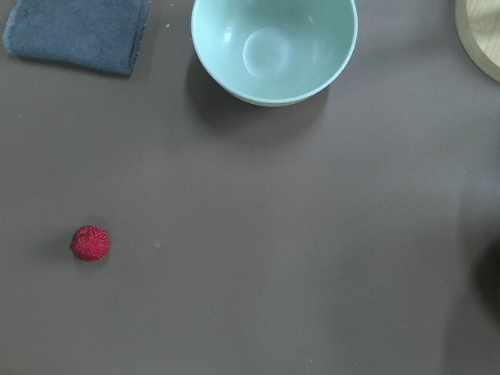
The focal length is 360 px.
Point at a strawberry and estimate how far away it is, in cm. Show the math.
Location: (91, 242)
Endpoints: (89, 225), (89, 261)
Span in the image = 261 − 225 = 36 px
True span ≈ 3.1 cm
Distance from the camera = focal length × true span ÷ span in the image = 360 × 3.1 ÷ 36 = 31.0 cm
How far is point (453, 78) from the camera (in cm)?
34.2
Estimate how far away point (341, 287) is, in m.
0.324
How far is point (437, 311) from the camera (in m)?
0.321
